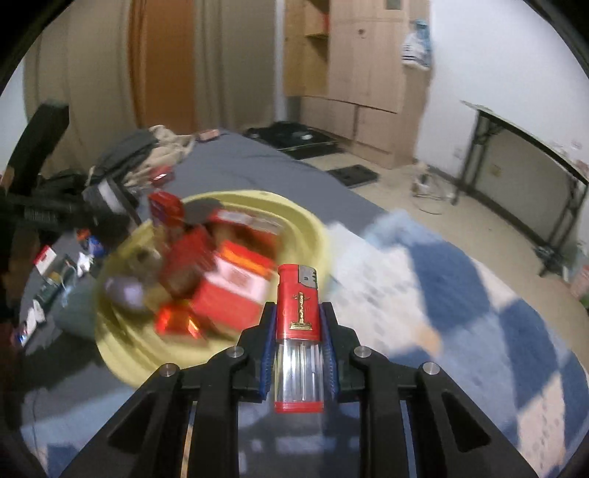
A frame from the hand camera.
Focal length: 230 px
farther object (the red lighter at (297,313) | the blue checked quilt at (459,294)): the blue checked quilt
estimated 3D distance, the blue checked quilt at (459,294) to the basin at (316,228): 7.7 in
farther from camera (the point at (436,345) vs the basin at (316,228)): the basin at (316,228)
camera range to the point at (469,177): 54.8 in
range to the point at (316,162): 65.3 in
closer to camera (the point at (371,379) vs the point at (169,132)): the point at (371,379)
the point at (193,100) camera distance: 57.8 in
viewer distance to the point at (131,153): 17.2 in
